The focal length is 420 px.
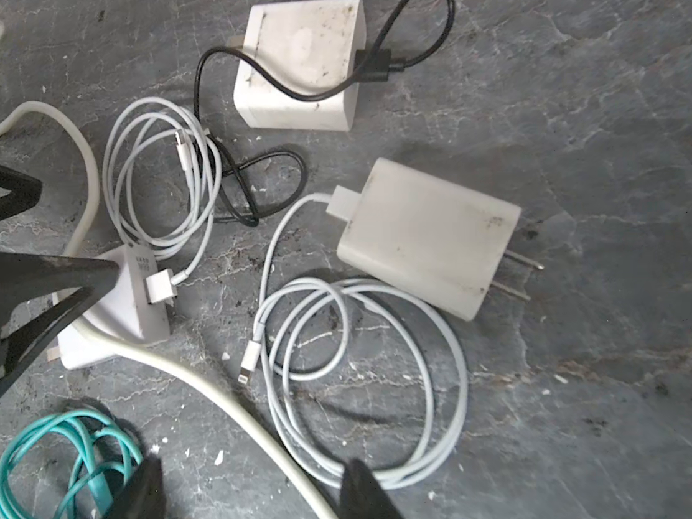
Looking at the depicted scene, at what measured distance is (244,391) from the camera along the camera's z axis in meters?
0.205

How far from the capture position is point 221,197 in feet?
0.714

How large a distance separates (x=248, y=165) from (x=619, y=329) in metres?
0.175

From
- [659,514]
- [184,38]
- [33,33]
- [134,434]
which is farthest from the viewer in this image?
[33,33]

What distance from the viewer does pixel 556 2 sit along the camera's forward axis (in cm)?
21.5

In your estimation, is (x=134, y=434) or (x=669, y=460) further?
(x=134, y=434)

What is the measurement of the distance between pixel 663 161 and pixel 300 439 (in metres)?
0.182

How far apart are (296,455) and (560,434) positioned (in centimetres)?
10.5

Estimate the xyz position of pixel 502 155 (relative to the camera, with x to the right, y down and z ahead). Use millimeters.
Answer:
(67, -44, 207)

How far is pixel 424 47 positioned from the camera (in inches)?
8.68

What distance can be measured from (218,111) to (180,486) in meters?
0.191

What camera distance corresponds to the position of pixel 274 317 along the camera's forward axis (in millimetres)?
209

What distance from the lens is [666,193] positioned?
19.6 cm

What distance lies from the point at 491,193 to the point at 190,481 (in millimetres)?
192

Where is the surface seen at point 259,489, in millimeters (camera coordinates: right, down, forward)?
(-42, 101, 197)

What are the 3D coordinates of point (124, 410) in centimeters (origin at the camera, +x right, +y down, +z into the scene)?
(-12.1, 7.8, 21.2)

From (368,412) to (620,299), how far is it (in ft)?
0.353

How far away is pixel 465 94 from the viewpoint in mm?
214

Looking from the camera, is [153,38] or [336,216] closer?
[336,216]

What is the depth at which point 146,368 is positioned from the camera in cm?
21.4

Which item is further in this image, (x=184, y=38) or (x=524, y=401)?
(x=184, y=38)

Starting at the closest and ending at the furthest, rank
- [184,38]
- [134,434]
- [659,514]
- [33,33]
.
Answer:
[659,514] < [134,434] < [184,38] < [33,33]

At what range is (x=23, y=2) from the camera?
27.5cm
